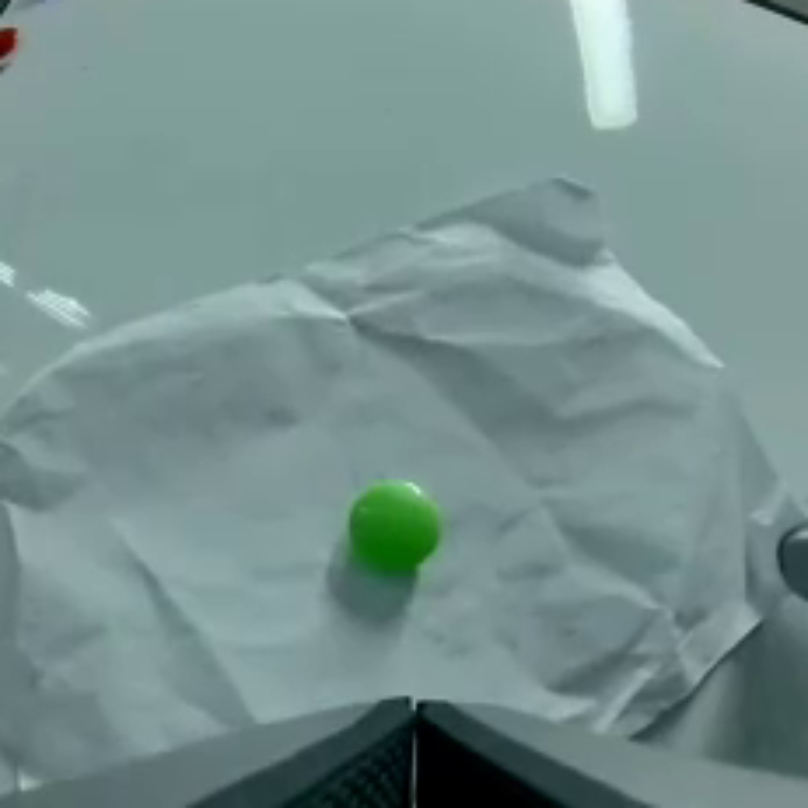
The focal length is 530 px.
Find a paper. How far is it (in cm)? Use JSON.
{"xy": [239, 498], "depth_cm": 17.2}
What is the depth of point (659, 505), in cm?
18.7
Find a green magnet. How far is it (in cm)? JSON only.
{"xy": [393, 526], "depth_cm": 16.6}
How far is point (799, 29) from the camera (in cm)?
39.7
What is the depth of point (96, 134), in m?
0.226
